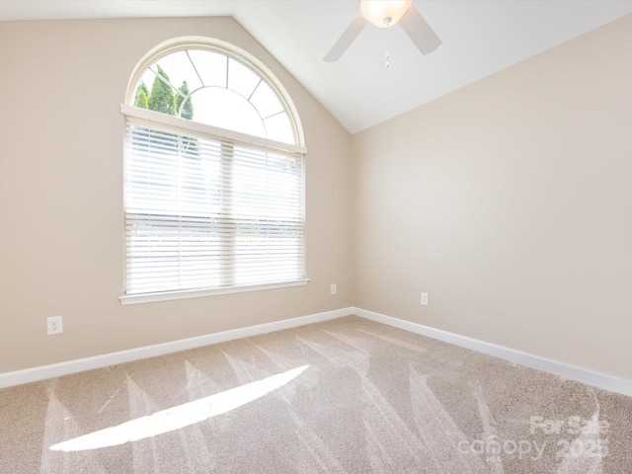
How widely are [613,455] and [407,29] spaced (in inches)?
85.9

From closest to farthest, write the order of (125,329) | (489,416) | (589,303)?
(489,416) < (589,303) < (125,329)

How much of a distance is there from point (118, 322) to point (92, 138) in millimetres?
1368

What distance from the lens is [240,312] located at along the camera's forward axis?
110 inches

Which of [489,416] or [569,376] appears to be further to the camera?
[569,376]

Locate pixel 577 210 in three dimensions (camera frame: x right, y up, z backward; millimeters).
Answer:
(1729, 173, -1927)

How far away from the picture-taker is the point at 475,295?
2461mm

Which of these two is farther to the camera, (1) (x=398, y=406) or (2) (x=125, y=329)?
(2) (x=125, y=329)

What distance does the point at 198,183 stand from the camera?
8.48 ft

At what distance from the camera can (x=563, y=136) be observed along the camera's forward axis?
1981 mm

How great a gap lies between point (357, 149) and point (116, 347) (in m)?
3.08

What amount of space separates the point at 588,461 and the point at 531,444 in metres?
0.19

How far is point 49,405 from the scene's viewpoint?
1.65m

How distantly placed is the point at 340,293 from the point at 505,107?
2429 mm

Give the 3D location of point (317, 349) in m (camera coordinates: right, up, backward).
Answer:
(0.01, -0.96, -2.50)

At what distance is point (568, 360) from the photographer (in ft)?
6.44

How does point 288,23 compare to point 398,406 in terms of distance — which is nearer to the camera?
point 398,406

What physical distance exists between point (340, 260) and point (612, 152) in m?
2.46

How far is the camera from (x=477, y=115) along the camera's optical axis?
2.44m

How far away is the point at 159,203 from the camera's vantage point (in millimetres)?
2393

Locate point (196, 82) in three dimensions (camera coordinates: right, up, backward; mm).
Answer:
(-1103, 1421, -2676)

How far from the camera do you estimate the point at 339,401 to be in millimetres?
1676

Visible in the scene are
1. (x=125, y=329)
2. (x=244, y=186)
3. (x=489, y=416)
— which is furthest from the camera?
(x=244, y=186)
